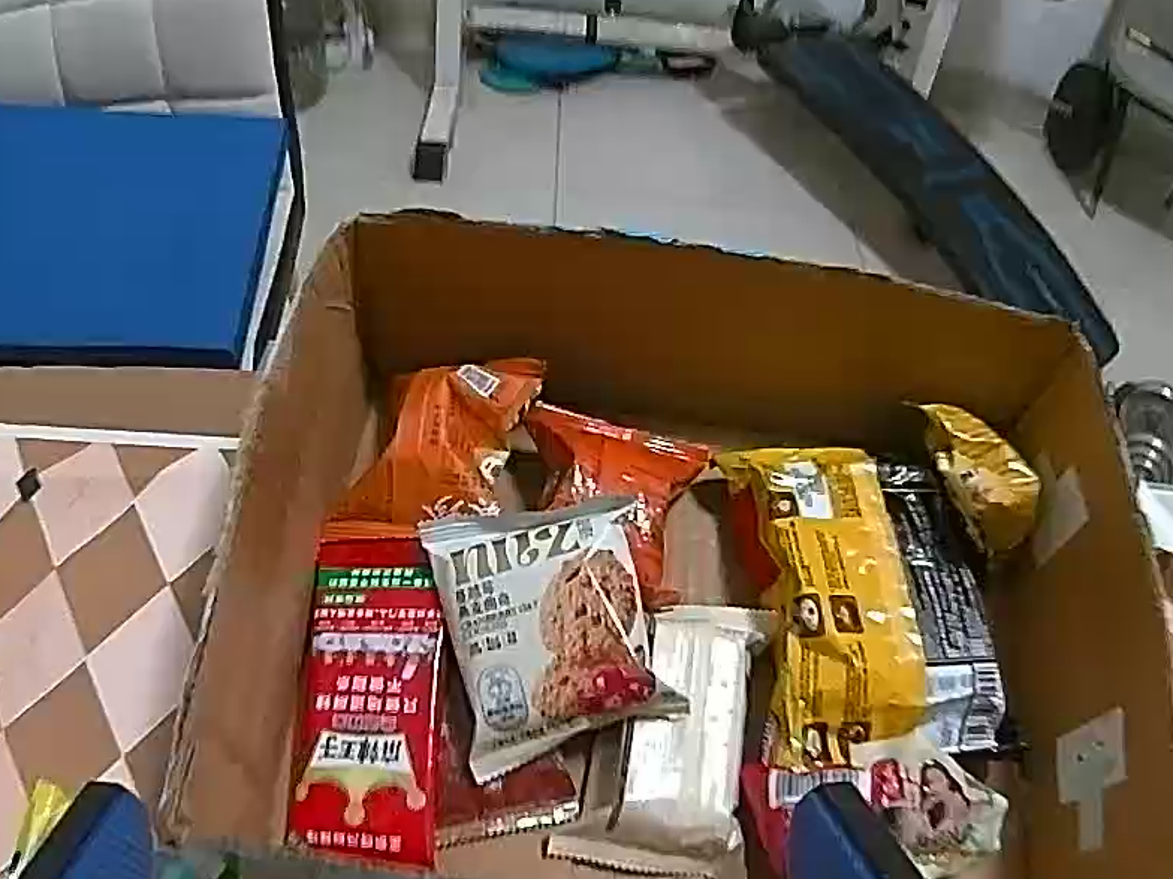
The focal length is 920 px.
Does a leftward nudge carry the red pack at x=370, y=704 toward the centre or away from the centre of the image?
Away from the centre
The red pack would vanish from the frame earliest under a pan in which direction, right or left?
Right
